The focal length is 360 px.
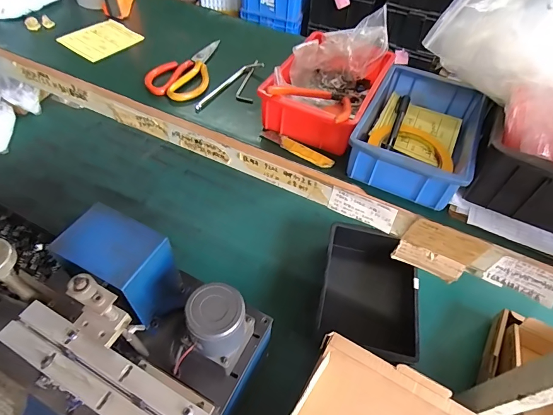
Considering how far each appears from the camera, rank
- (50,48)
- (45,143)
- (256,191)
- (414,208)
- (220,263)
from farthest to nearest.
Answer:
(45,143)
(256,191)
(220,263)
(50,48)
(414,208)

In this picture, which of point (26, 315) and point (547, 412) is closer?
point (26, 315)

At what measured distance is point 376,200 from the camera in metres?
0.428

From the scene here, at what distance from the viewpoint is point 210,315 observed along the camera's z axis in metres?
0.453

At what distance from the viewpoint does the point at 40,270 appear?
800 mm

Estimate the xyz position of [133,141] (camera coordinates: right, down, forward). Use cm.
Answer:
(-45.6, -21.1, 113.7)

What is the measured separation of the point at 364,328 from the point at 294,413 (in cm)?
35.3

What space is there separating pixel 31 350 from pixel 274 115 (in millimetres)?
403

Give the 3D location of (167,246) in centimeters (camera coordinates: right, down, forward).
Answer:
(-15.8, 5.6, 51.4)

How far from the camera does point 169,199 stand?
3.205ft

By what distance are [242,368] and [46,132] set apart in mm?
1012

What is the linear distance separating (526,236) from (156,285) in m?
0.490

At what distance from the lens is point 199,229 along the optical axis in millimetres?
905

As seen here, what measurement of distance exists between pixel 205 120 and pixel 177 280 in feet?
0.891

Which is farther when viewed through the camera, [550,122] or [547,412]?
[547,412]

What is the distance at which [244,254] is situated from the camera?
0.864 meters

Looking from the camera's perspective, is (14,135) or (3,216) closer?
(3,216)

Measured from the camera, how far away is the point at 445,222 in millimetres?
404

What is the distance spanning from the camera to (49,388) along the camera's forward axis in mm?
506

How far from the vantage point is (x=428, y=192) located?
397 millimetres

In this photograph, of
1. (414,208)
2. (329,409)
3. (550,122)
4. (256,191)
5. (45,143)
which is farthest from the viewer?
(45,143)

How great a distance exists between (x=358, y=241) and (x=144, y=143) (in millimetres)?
732

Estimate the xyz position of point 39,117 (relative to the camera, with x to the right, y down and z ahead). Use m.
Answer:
(-0.777, -0.294, 1.164)
